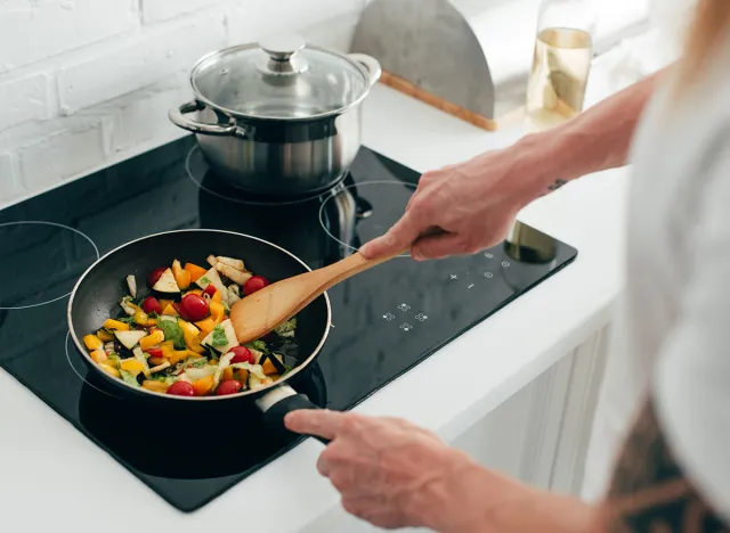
Input: Longest visible extent of the pot lid @ x=280, y=79? Use a full sentence.
Output: From one end to the other, the pot lid @ x=280, y=79 is roughly 0.20 m.
Input: The frying pan @ x=195, y=249 less wide than 0.6 m? True or false?
Output: True
Input: Which is the far one, the wooden spatula @ x=292, y=295 or the pot lid @ x=280, y=79? Use a full sentence.
Output: Of the pair the wooden spatula @ x=292, y=295 and the pot lid @ x=280, y=79, the one farther out is the pot lid.
Input: Can you estimate how wide the stainless steel pot @ x=280, y=113 actually is? Use a full sentence.
Output: The real-world width of the stainless steel pot @ x=280, y=113 is close to 0.21 m.
Input: Distance, the frying pan @ x=195, y=249 to the pot lid @ x=280, y=79? Use a full sentence.
Output: Going straight from the frying pan @ x=195, y=249 to the pot lid @ x=280, y=79 covers 0.25 m.
Input: What's the camera's distance to the frying pan @ x=195, y=249? Use a full sentence.
Output: The frying pan @ x=195, y=249 lies at roughly 1.58 m from the camera.
